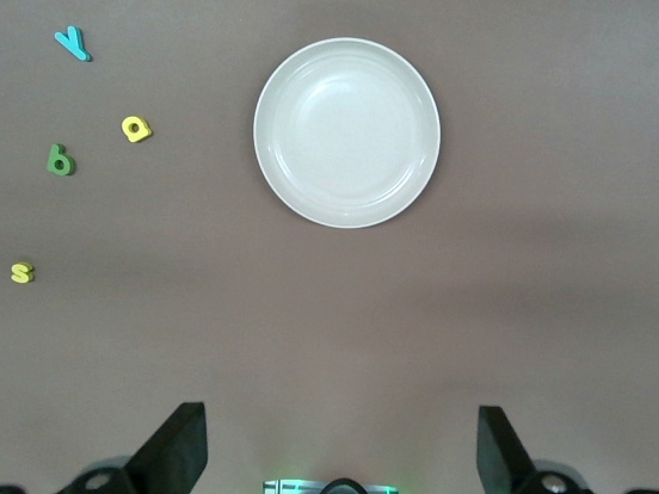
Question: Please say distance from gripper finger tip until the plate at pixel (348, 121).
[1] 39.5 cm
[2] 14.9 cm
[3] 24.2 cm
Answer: 1

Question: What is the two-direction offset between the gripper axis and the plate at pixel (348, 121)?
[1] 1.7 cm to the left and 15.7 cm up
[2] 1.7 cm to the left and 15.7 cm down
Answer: 1

